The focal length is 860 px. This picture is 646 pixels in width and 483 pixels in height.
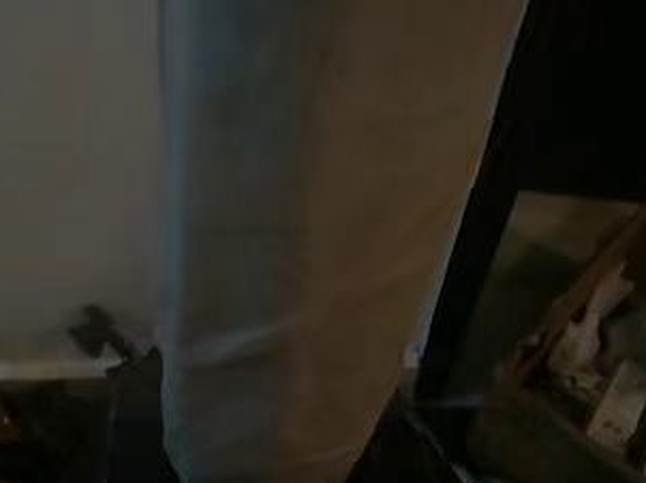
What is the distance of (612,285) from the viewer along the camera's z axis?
0.785m

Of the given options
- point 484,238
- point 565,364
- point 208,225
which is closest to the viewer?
point 208,225

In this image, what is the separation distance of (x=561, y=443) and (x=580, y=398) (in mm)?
137

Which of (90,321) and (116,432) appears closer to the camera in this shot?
(116,432)

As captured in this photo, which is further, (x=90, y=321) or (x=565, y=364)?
(x=565, y=364)

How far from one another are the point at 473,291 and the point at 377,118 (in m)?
0.573

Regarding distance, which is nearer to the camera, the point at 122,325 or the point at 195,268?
the point at 195,268

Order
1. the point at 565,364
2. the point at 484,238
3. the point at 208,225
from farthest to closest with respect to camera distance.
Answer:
1. the point at 565,364
2. the point at 484,238
3. the point at 208,225

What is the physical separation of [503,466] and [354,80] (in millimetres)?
657

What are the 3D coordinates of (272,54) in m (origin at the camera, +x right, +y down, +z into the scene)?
(-0.004, -0.014, 0.067)

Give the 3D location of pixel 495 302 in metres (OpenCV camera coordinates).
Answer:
(0.159, 0.058, 0.838)

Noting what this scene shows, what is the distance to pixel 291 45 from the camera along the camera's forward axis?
0.067 m

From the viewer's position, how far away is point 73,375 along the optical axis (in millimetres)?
668

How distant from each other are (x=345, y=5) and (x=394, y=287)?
2.2 centimetres

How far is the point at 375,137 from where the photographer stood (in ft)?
0.214

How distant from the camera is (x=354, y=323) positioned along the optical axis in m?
0.064

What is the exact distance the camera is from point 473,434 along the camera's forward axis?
69.7cm

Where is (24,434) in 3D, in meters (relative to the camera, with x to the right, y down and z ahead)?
(-0.230, 0.150, 0.635)

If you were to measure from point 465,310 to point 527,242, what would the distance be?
0.245 meters

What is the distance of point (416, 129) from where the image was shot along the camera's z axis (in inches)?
2.60

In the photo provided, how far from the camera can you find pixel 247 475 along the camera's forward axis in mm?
69

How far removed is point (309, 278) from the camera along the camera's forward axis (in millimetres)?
61
